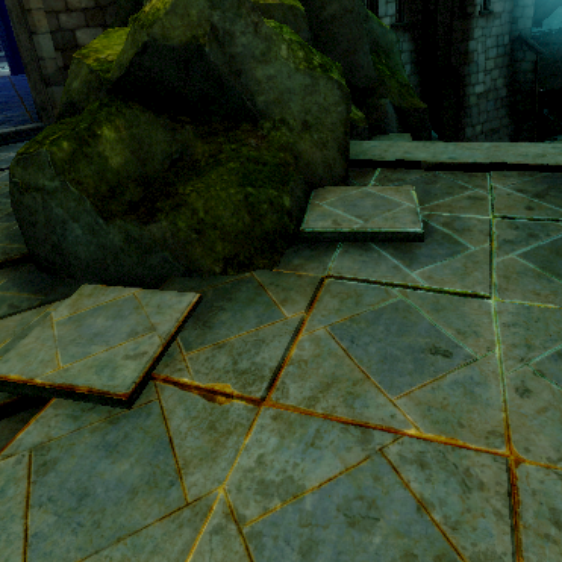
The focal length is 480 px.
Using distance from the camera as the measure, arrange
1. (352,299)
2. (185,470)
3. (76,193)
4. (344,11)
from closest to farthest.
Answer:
(185,470) → (352,299) → (76,193) → (344,11)

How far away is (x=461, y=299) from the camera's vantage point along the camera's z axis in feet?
11.4

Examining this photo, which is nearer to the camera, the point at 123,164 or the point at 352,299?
the point at 352,299

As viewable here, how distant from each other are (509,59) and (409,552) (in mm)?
16937

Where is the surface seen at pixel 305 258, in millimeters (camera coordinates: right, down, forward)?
(202, -217, 4072)

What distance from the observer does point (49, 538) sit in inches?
88.7

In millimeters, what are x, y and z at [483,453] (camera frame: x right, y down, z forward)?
(934, 769, 2386)

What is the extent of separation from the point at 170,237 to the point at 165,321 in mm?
875

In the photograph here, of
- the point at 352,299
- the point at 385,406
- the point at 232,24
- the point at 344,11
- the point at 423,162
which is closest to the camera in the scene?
the point at 385,406

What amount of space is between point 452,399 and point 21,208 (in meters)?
3.76

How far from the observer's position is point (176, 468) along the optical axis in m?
2.49

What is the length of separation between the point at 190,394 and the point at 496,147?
4.76m

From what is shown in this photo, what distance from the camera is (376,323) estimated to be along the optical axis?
10.8ft

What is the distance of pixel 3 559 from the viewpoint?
2.19m

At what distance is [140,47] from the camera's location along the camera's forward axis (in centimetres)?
445

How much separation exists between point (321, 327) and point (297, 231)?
1345mm

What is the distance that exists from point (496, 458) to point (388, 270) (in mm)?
1675

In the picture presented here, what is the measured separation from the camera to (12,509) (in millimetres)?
2378

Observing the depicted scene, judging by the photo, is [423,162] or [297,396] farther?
[423,162]

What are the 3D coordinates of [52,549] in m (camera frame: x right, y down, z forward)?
(-0.96, 1.09, 2.21)

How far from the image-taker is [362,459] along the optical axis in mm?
2414

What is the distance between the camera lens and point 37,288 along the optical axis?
13.8ft

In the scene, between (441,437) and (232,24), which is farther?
(232,24)
